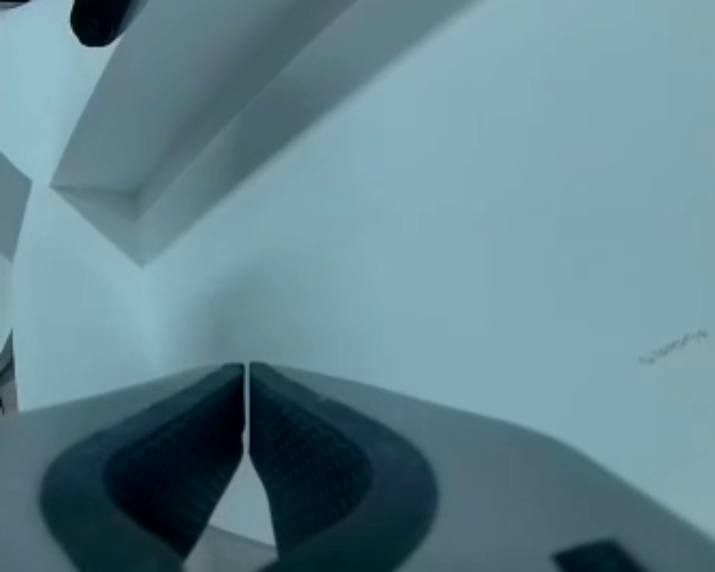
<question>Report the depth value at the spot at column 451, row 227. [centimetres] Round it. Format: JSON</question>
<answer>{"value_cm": 23}</answer>
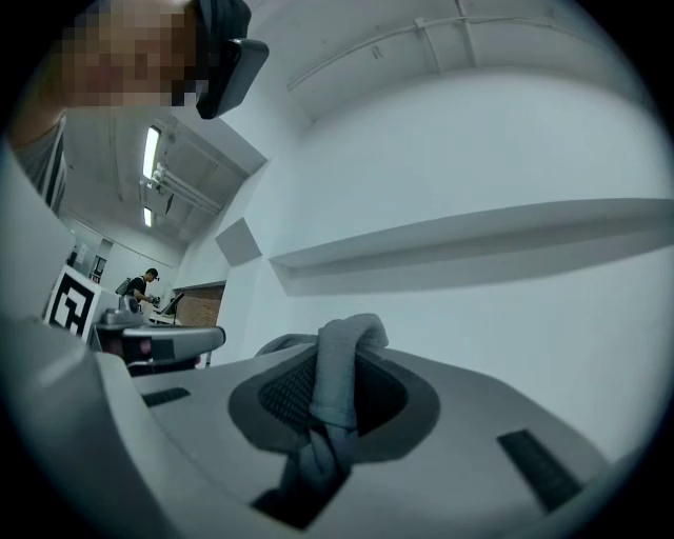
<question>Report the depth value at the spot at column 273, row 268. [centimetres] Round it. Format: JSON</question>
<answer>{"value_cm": 72}</answer>
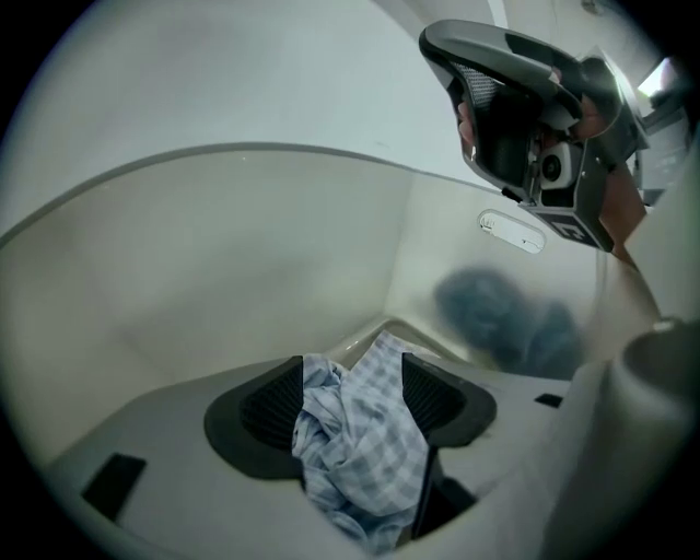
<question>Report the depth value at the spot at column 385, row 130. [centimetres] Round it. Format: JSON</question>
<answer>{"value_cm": 25}</answer>
